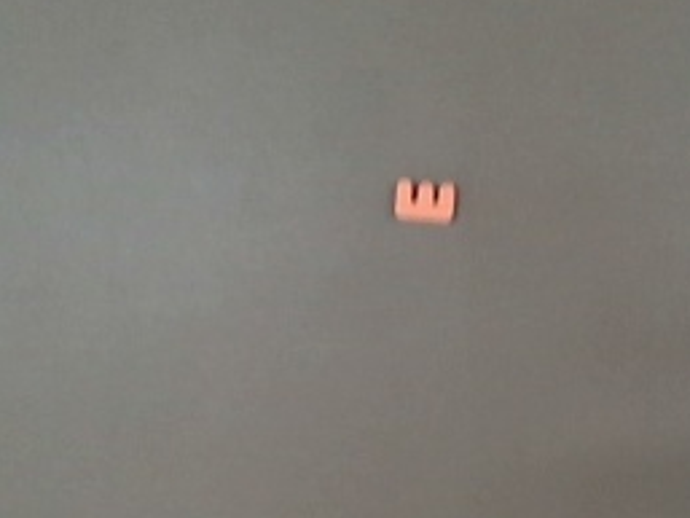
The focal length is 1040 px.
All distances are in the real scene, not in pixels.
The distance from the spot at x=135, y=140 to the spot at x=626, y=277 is 11.2 inches.
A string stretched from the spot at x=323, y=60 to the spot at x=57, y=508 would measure 11.8 inches.
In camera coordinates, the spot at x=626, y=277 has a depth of 22.4 inches.
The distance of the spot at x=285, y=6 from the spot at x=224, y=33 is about 1.5 inches.
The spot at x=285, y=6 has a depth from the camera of 23.3 inches.
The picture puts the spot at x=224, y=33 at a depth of 23.5 inches.
